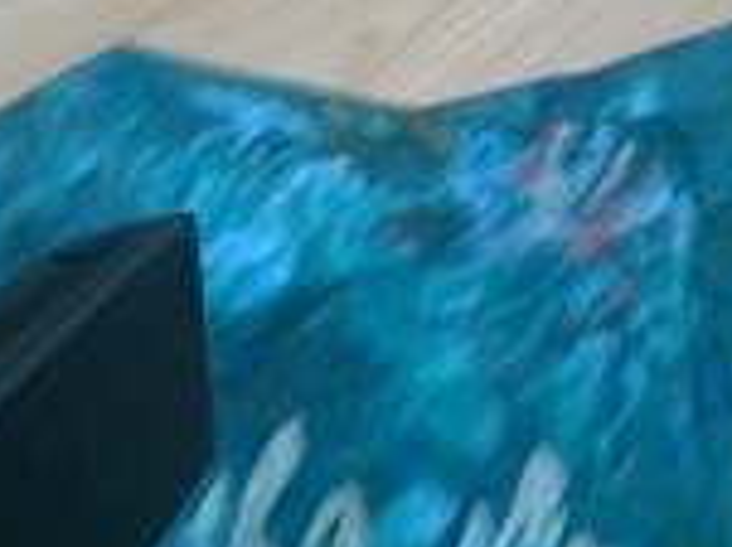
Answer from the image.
> Could you estimate how far the cloth at (x=525, y=389) is from the camera?
Roughly 17.7 centimetres
> What is the distance between the camera and point (x=618, y=360)?
Roughly 17.4 centimetres
> How far back from the lens is point (x=380, y=326)?
Roughly 19.3 centimetres
> Estimate depth: point (x=681, y=147).
Roughly 22.1 centimetres
> When you look at this photo, can you tell me which of the two, point (x=50, y=486) or point (x=113, y=186), is positioned farther away from the camera that took it?
Point (x=113, y=186)
> I need to know if point (x=322, y=21) is closer than 60 centimetres to the camera. (Y/N)
Y
> Report the depth value at point (x=593, y=239).
Roughly 19.4 centimetres
> Measure how far point (x=618, y=360) and the cloth at (x=525, y=389) are from each other.
Roughly 1.6 centimetres
